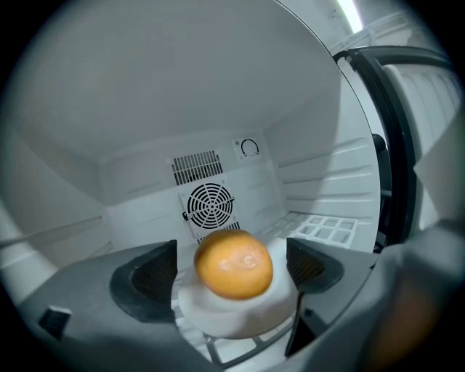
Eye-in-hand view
How wide is the fan grille where the fingers would close on it? Give it in inches. Leave out the unit.
3.3
What's the z-distance of the orange from the camera? Give it in inches. Leave out the unit.
3.0
For this image, determine the depth of the fan grille. Give it in inches. Leave out the unit.
7.4
Measure the straight-line distance from the fan grille at (x=209, y=205) to the orange at (x=232, y=264). Give it in inches. Leave out the unit.
4.8
